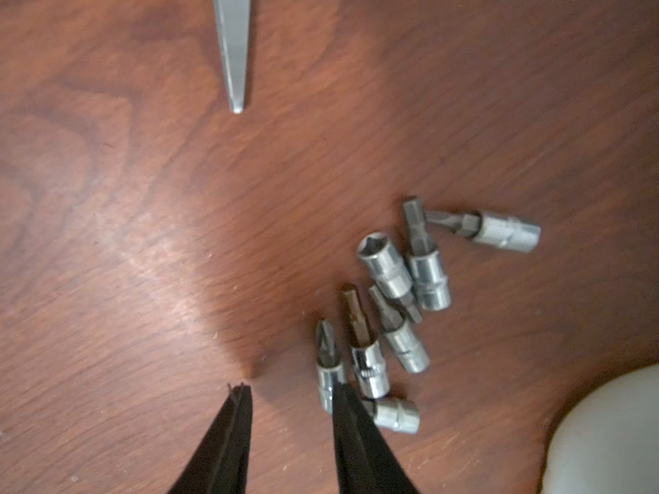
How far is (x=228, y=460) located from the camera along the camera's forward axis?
65mm

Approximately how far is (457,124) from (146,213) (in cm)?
9.1

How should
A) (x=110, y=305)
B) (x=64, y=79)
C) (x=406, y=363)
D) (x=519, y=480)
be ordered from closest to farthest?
1. (x=64, y=79)
2. (x=110, y=305)
3. (x=406, y=363)
4. (x=519, y=480)

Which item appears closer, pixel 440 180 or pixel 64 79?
pixel 64 79

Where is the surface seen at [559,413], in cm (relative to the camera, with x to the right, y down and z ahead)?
(10.4, 7.1, 14.6)

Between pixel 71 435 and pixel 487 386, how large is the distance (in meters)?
0.164

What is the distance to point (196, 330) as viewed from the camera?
8.9 cm

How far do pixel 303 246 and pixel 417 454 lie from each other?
113 mm

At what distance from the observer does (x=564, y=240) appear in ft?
0.357

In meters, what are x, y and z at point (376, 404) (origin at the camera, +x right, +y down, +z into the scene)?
(0.017, 0.055, 0.111)

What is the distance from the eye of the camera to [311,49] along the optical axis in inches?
2.71

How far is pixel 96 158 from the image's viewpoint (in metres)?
0.066

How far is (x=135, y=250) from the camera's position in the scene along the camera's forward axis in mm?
76

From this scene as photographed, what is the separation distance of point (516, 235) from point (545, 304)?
0.043 metres

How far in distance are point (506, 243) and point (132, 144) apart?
109 millimetres

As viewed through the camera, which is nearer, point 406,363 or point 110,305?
point 110,305

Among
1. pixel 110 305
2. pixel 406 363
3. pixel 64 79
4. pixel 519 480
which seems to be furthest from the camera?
pixel 519 480

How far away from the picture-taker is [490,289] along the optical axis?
0.360 feet

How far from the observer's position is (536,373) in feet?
0.432

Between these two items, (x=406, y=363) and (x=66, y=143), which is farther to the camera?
(x=406, y=363)

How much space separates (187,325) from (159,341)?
11 mm

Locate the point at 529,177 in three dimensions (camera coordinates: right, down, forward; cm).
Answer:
(6.1, -2.0, 9.6)

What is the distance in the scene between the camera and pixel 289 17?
65 mm
